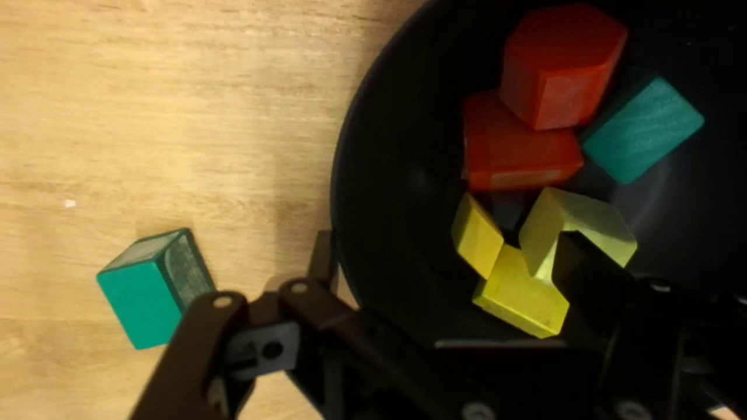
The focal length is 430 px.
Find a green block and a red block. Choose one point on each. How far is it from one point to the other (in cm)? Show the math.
Green block: at (154, 279), depth ≈ 17.7 cm
Red block: at (566, 41), depth ≈ 14.9 cm
Offset across the image ≈ 18.0 cm
Depth offset = 17.7 - 14.9 = 2.8 cm
Straight-line distance = sqrt(offset across the image^2 + depth offset^2) = sqrt(18.0^2 + 2.8^2) = 18.2 cm
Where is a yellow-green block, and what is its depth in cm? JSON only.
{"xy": [564, 212], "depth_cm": 16.8}
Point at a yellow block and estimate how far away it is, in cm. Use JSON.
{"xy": [515, 296], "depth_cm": 18.6}
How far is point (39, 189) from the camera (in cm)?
20.0
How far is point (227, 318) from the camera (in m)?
0.10
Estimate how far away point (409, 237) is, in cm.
19.8
